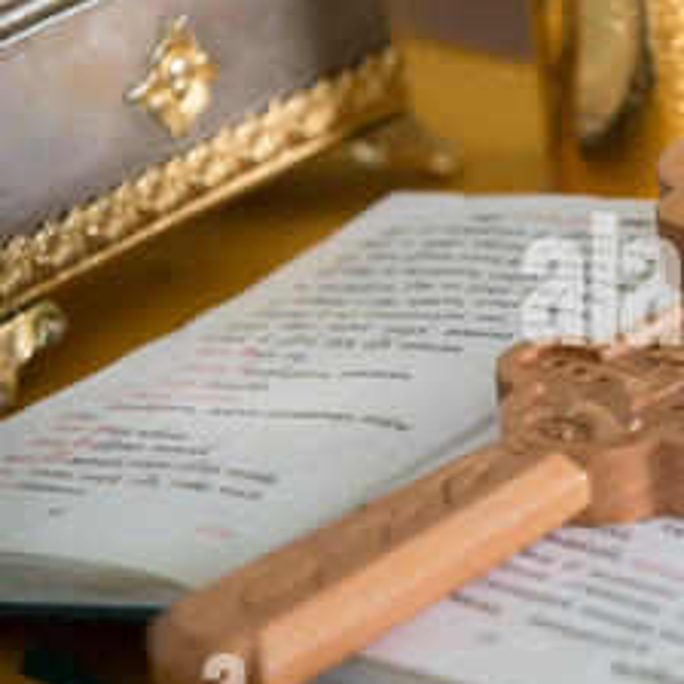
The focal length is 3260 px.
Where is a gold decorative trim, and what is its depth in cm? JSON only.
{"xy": [175, 80], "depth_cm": 83.7}
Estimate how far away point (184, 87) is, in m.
0.839
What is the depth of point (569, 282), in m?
0.765
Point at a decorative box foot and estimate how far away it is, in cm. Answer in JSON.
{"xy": [407, 148], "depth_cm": 91.3}
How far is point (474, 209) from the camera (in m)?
0.814
